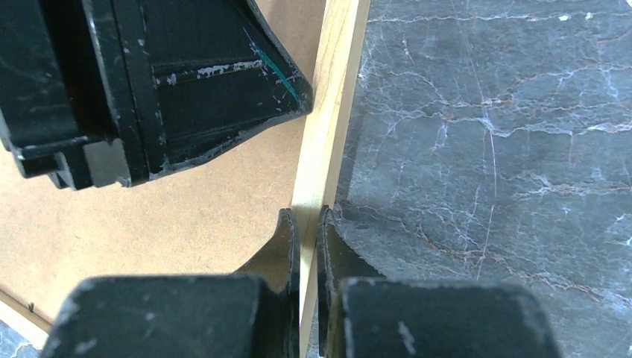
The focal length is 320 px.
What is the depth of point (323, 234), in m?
0.107
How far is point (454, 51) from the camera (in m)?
0.133
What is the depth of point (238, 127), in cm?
10.7
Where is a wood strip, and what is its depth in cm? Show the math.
Pixel: (343, 30)
Endpoints: (297, 172), (337, 179)
Size in pixels = √((337 - 297)² + (179 - 172)²) = 41 px
Actual size ≈ 1.8 cm
Depth = focal length × actual size / size in pixels = 320 × 1.8 / 41 = 14.0 cm
